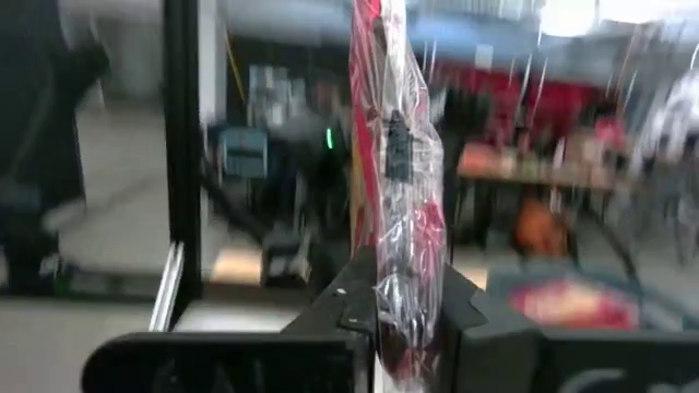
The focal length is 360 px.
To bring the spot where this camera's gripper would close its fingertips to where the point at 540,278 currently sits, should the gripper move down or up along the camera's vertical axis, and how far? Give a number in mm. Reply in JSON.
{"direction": "down", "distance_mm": 109}

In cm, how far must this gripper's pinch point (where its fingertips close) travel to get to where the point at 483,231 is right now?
305.1

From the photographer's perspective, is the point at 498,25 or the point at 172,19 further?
the point at 498,25

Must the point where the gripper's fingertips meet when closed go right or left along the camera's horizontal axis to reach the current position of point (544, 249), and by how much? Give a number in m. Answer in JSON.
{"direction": "right", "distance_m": 1.527}

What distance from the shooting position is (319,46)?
9.784 ft

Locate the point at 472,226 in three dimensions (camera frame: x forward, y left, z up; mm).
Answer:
(2950, -1012, -234)

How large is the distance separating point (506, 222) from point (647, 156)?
145.7cm

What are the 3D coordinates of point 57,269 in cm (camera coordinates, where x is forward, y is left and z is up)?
(57.4, 48.3, -11.6)

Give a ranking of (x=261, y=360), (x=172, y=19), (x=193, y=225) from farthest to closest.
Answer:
(x=193, y=225) > (x=172, y=19) > (x=261, y=360)

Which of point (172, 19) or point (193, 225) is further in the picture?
point (193, 225)

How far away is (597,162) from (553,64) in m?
1.06

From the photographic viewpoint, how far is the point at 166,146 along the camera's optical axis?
0.48 m

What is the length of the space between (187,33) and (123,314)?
417mm

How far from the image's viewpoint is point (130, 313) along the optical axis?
20.97 inches

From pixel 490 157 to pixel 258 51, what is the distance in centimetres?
220.9

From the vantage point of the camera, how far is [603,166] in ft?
10.45

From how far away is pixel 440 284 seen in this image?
74 millimetres

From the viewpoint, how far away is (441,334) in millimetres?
66

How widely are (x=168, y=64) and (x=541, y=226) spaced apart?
9.821 ft

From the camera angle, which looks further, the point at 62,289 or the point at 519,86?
the point at 519,86

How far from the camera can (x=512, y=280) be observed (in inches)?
21.46

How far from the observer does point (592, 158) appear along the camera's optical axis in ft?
10.47

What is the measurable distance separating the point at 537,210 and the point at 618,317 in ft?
8.70

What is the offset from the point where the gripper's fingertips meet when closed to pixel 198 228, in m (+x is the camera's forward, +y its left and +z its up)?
(0.427, 0.244, -0.028)

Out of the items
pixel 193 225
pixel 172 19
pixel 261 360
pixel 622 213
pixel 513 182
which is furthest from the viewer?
pixel 622 213

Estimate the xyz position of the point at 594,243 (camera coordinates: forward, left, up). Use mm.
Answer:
(3137, -2180, -407)

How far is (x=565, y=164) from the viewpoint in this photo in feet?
10.37
